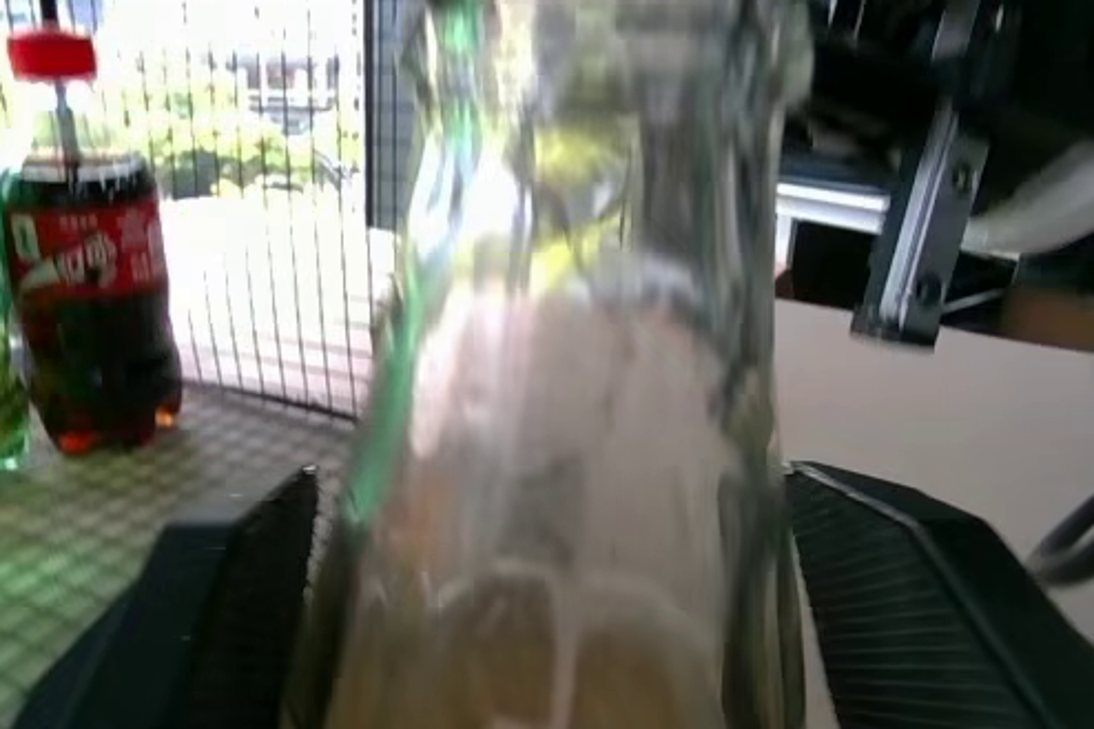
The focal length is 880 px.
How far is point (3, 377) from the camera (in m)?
0.312
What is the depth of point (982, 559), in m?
0.071
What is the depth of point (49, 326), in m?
0.323
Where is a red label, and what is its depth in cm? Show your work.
Position in the image: (78, 251)
Edges: (79, 206), (90, 296)
Span in pixels = √((90 - 79)² + (296 - 206)²) = 91 px
True span ≈ 3.2 cm
Depth = focal length × true span / span in pixels = 880 × 3.2 / 91 = 30.9 cm
